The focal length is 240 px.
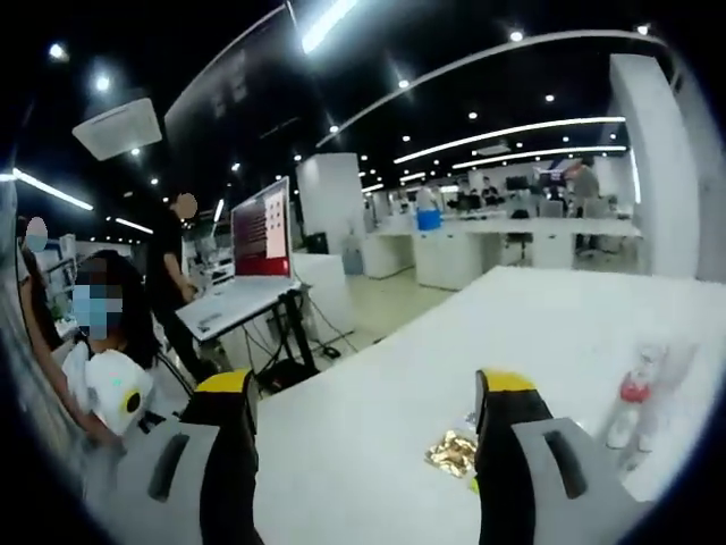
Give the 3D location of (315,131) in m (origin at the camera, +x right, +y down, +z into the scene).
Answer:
(-0.942, -2.604, 3.948)

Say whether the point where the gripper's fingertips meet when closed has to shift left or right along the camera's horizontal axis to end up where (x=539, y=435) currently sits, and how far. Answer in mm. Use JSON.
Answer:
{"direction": "right", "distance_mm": 43}

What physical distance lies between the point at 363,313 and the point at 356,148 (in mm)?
4095

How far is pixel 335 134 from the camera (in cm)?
396.9

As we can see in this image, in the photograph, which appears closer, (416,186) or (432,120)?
(432,120)

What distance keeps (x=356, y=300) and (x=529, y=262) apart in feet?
8.371

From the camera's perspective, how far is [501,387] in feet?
0.276

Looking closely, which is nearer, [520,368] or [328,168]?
[520,368]

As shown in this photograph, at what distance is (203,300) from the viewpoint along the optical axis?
56.9 centimetres

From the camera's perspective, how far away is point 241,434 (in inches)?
2.38

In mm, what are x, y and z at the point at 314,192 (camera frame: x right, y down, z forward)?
(-1037, -1557, 4652)

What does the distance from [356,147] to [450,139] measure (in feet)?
7.129

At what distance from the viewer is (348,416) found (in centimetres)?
34.7

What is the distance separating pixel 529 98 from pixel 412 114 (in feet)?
7.306

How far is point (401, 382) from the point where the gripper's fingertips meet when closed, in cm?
33.4

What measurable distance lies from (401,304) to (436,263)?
74.4 cm

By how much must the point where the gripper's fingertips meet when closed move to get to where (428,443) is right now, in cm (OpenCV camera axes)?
(7.6, 18.8, 13.5)

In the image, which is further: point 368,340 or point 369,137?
point 369,137

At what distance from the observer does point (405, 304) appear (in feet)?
9.225

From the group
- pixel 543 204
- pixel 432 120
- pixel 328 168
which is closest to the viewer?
pixel 543 204

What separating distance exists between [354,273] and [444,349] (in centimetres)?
413.4

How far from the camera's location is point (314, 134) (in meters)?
4.067

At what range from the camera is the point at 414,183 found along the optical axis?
17.473 ft

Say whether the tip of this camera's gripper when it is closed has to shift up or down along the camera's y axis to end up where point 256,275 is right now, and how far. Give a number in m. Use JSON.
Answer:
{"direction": "up", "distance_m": 0.038}

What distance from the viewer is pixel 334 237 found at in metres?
4.752

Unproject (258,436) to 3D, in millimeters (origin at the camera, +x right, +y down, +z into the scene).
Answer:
(-180, 281, 301)

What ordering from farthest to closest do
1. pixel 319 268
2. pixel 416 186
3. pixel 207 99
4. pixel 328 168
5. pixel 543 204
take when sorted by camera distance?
pixel 416 186, pixel 328 168, pixel 543 204, pixel 319 268, pixel 207 99
